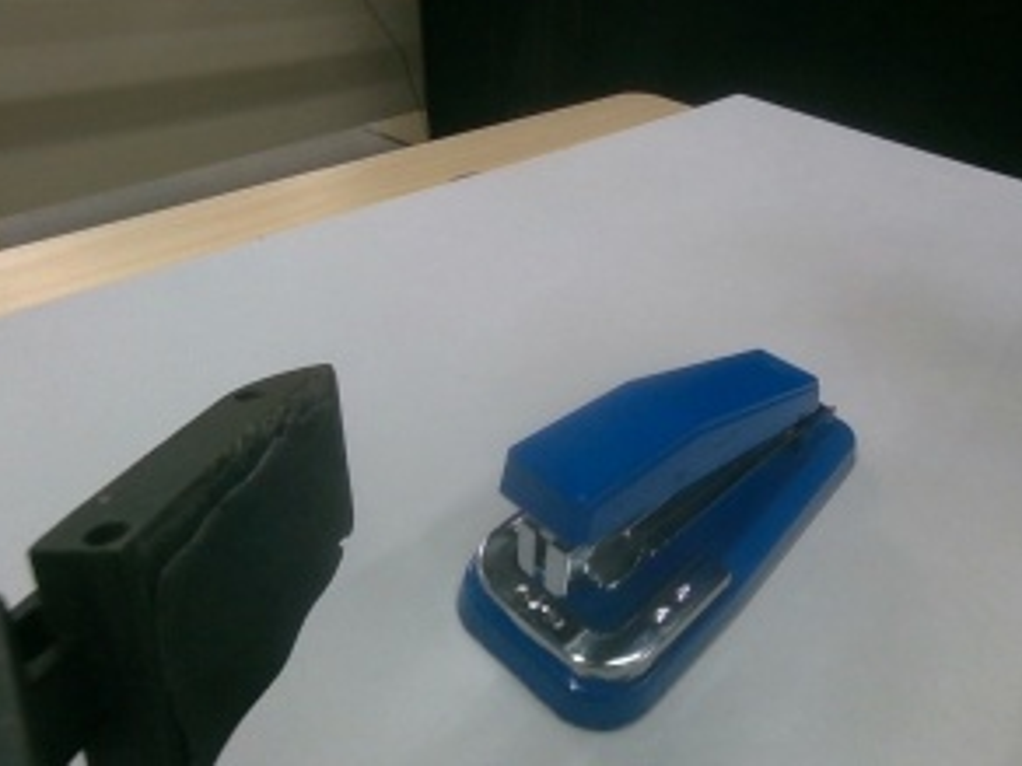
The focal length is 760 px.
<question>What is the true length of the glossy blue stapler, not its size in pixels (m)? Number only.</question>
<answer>0.113</answer>
